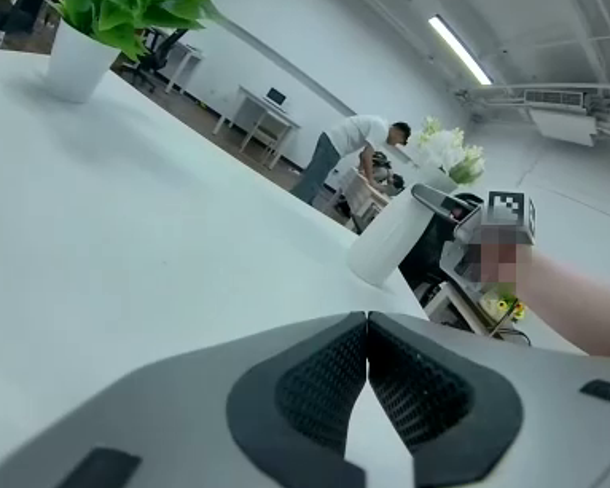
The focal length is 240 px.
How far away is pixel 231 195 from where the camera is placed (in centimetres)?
39.5

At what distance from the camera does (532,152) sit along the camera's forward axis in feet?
7.629

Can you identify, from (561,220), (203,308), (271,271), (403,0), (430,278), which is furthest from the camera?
(403,0)

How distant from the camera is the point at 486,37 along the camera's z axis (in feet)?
6.161

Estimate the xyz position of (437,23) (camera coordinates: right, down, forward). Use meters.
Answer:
(1.477, -2.636, 1.808)

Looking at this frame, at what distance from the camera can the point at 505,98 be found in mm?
2432

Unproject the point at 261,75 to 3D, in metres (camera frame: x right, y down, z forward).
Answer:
(-0.875, -2.824, 3.555)

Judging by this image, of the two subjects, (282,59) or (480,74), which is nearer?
(480,74)

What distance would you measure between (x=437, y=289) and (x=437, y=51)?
158.62 inches

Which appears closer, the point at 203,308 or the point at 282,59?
the point at 203,308

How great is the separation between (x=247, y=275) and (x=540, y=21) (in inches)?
141.73

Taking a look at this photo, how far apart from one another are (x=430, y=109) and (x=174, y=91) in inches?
187.96

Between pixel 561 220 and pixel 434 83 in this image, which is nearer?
pixel 561 220

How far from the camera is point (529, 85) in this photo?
1.653 m

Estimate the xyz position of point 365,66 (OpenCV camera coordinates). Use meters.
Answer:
(0.938, -3.084, 3.350)

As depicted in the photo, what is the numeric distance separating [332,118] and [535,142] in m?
3.470

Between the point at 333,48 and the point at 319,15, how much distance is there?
66.2cm

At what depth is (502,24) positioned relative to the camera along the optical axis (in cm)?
153.3

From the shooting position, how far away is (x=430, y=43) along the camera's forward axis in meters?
2.688

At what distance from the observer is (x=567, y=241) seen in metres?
1.675

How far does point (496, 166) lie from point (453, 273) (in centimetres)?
403.2

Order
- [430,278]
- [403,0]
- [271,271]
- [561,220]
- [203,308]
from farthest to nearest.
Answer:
[403,0] > [561,220] > [430,278] > [271,271] > [203,308]

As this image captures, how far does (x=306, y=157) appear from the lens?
4209mm
